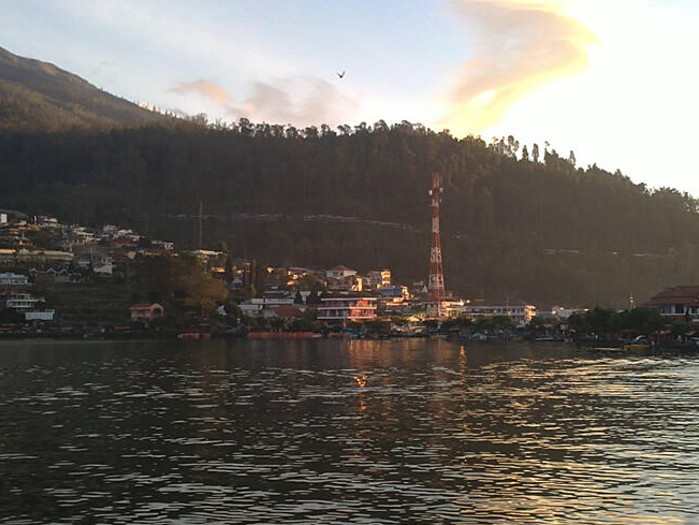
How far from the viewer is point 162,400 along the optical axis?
151ft

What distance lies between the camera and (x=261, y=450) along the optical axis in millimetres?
29704

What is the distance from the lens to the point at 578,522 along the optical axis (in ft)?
64.3

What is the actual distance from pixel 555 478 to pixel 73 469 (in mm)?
15214

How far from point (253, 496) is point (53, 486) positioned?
5.99 metres

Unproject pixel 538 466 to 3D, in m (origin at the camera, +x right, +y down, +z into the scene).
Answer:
(6.28, 6.80, 26.96)

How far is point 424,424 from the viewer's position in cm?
3679

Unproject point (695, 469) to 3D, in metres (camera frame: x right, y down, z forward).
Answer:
(11.23, 6.75, 26.46)

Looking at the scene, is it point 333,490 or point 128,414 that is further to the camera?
point 128,414

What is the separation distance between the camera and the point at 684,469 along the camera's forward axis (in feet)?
86.8

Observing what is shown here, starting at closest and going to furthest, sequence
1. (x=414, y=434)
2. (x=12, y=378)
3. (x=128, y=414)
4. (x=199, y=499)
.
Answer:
(x=199, y=499) < (x=414, y=434) < (x=128, y=414) < (x=12, y=378)

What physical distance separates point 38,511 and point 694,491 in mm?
17868

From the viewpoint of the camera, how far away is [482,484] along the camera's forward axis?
23943mm

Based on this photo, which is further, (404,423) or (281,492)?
(404,423)

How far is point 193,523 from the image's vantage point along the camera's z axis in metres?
19.2

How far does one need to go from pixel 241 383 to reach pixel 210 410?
605 inches

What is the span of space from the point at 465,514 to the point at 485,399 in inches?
1103

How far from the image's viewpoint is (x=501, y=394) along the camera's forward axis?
51040 mm

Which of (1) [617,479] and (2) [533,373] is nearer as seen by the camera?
(1) [617,479]

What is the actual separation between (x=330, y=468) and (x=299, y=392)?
25570 millimetres

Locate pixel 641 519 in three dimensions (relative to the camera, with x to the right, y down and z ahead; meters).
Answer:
(7.15, 6.30, 19.91)

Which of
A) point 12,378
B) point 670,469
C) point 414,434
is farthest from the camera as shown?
point 12,378

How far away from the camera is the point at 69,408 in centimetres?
4204
